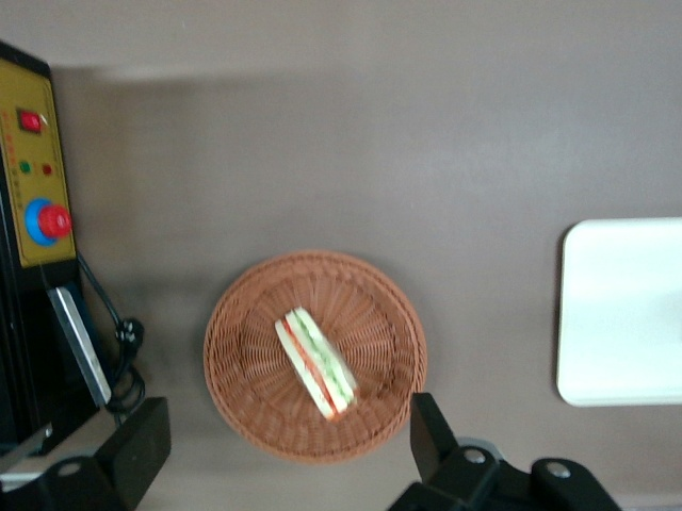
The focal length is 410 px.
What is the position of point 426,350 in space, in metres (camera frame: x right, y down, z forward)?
(0.117, 0.127, 0.586)

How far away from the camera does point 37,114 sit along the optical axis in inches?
18.83

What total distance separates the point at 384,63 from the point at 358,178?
150 mm

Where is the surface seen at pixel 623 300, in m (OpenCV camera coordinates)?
(0.386, 0.055, 0.567)

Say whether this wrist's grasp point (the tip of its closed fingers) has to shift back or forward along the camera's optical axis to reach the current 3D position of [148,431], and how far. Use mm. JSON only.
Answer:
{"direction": "back", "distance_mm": 36}

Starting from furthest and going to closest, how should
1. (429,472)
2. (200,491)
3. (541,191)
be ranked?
(200,491) → (541,191) → (429,472)

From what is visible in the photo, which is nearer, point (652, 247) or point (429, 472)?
point (429, 472)

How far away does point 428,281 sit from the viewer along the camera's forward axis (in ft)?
1.87

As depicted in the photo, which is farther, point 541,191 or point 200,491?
point 200,491

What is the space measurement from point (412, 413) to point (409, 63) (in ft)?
1.63

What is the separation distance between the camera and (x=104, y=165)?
550 mm

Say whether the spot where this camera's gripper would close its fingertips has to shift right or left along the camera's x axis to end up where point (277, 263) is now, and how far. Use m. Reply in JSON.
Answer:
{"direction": "left", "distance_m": 0.072}

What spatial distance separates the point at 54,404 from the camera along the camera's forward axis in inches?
18.65

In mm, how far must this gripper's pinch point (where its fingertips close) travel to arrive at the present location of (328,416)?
345

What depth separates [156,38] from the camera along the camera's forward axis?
0.53 metres

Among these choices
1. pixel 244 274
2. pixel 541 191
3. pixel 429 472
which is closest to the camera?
pixel 429 472

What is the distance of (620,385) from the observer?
23.10 inches

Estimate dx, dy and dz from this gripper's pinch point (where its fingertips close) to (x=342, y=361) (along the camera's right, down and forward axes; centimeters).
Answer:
(1.0, 7.3, 35.4)

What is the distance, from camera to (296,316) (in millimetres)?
541

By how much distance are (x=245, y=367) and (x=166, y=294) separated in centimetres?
15.1

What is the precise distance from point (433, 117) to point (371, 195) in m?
0.13

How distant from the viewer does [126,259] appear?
569 millimetres

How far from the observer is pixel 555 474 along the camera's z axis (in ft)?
0.31

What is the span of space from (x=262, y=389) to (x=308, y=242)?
0.22 meters

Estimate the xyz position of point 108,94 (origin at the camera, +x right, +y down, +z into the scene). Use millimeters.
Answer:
(-309, -219, 538)

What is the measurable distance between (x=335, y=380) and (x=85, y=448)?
0.41 m
